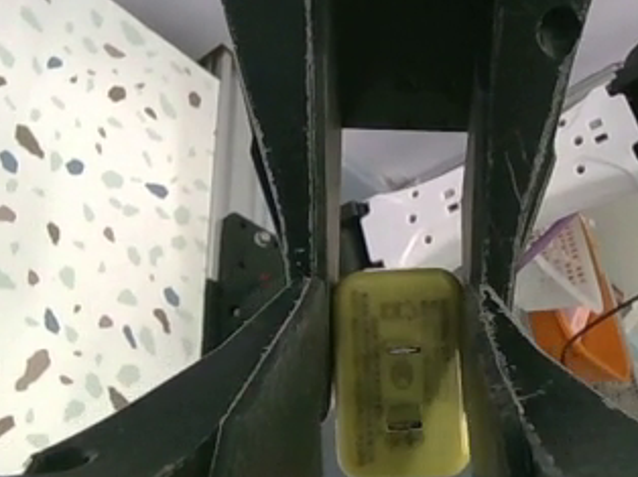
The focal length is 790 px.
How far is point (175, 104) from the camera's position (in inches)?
27.78

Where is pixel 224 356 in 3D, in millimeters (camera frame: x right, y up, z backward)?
(-12, -15, -107)

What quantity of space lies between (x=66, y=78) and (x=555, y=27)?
53.0 centimetres

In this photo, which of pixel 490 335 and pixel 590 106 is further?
pixel 590 106

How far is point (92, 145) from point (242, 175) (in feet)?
0.517

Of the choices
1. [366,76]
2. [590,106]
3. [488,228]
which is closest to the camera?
[488,228]

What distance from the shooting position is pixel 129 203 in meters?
0.610

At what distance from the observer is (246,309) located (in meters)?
0.636

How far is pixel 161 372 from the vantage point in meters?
0.569

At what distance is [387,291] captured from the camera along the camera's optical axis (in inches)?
6.10

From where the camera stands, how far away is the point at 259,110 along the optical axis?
0.154 metres

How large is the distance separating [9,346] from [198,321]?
154mm

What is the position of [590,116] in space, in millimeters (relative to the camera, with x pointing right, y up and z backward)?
(169, 76, -473)

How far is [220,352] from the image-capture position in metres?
0.108

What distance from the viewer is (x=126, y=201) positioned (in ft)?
2.000

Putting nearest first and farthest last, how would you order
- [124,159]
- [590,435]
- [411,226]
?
1. [590,435]
2. [411,226]
3. [124,159]

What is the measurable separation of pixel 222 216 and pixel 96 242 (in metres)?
0.135

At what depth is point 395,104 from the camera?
193 mm

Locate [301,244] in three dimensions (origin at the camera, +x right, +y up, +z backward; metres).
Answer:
(-0.003, -0.001, -0.158)

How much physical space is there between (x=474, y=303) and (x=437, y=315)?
0.027 meters

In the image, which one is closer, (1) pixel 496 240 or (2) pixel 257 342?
(2) pixel 257 342

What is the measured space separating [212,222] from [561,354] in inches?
24.87
